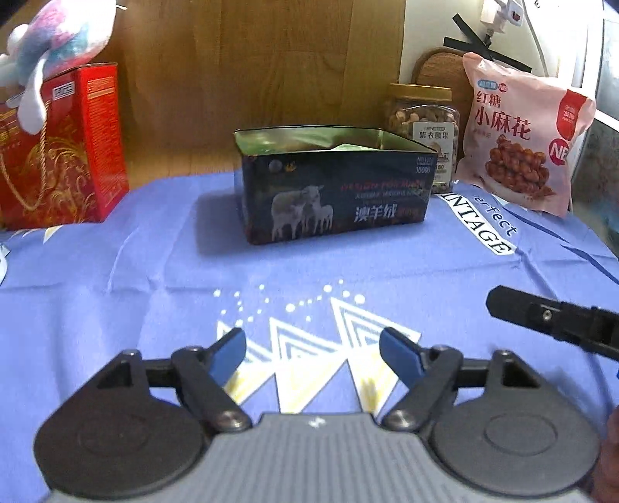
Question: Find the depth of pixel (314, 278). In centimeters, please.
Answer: 22.3 cm

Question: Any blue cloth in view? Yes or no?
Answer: yes

